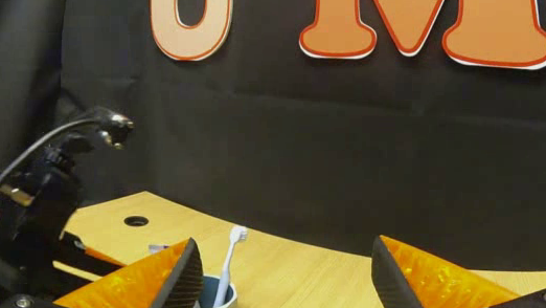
Distance from the spot at (423, 165) to the spot at (481, 205) in inches? Return JSON.
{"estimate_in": 5}
Distance from the spot at (325, 176) to the spot at (530, 160) in inches? Return JSON.
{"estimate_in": 12}
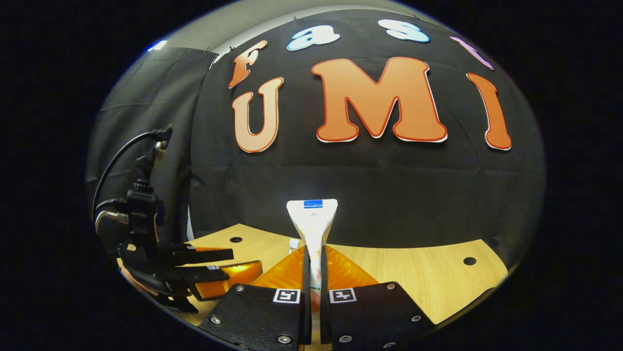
Distance from the spot at (322, 152) to the spot at (400, 126) in inches? Return JSON.
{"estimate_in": 9}
Distance from the spot at (413, 135) to the spot at (260, 206) in inches? Return JSON.
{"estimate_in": 24}
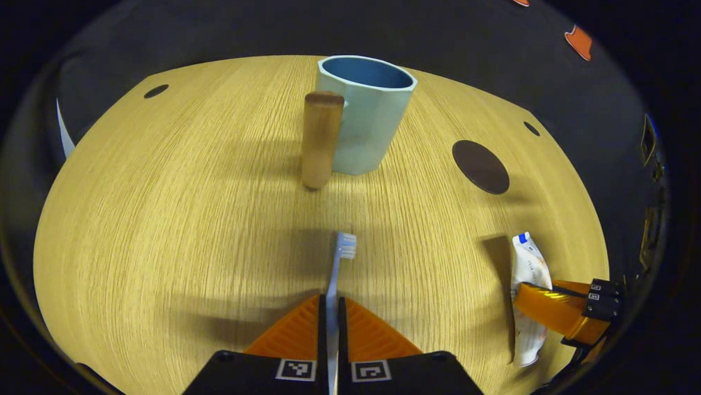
Distance from the spot at (161, 192) to the spot at (250, 115) in inches? Return JSON.
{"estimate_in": 6}
Distance from the spot at (473, 128) to the spot at (183, 241) in inches? Return JSON.
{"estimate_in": 16}
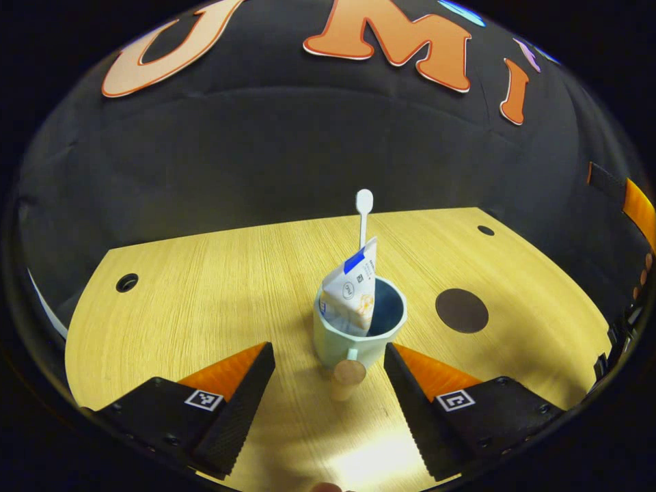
Distance from the spot at (282, 197) to the spot at (405, 279) in inches? Return JSON.
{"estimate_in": 12}
Distance from the spot at (251, 330) to the spot at (246, 366) in inches? Return JSON.
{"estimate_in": 6}
